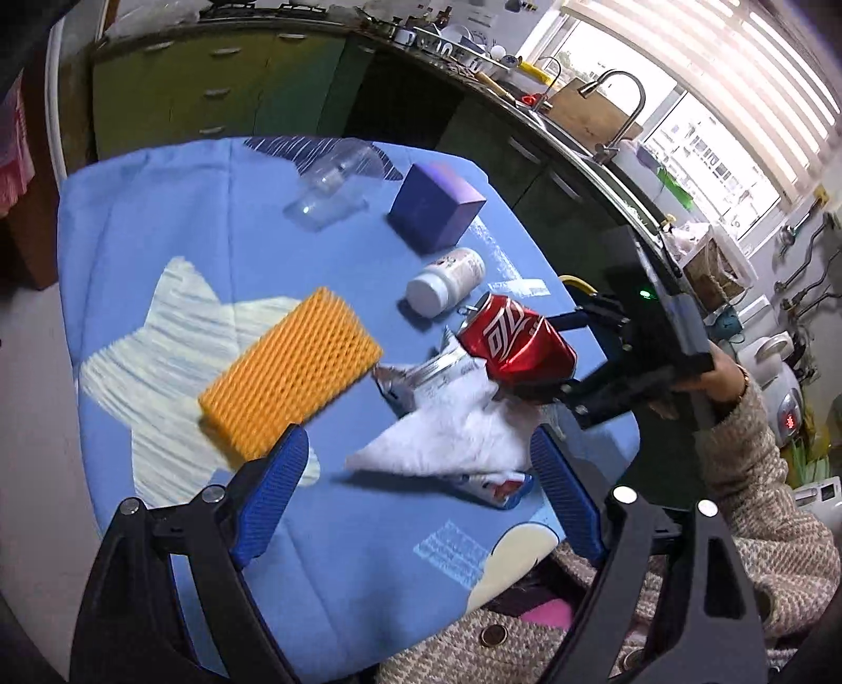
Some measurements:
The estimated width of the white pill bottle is 46 mm.
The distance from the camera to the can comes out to 282 mm.
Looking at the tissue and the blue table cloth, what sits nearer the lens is the tissue.
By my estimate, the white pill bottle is 294 mm from the camera.
